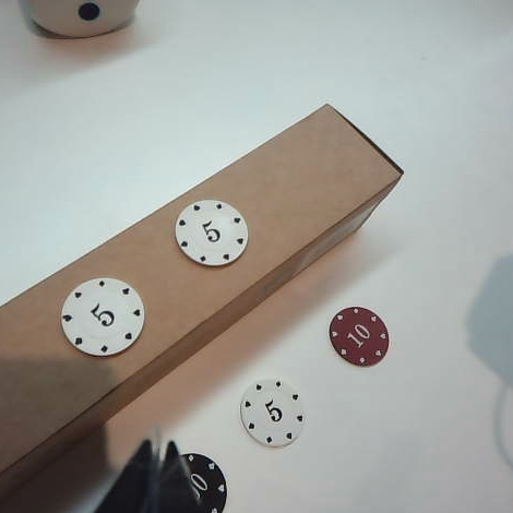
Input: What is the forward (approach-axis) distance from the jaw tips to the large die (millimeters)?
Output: 343 millimeters in the pointing direction.
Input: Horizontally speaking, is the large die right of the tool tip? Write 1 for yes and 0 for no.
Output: 0
